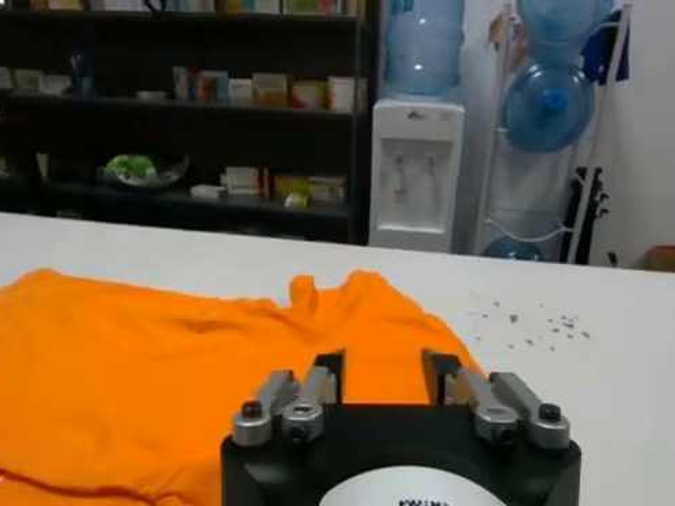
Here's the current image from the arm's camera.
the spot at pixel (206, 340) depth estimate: 0.43 metres
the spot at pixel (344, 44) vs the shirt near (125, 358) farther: The spot at pixel (344, 44)
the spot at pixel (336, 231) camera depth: 1.95 metres
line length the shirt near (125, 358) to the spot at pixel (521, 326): 0.38 metres
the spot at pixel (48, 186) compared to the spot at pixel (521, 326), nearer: The spot at pixel (521, 326)
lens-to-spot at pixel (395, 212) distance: 1.61 metres
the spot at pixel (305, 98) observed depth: 1.77 metres
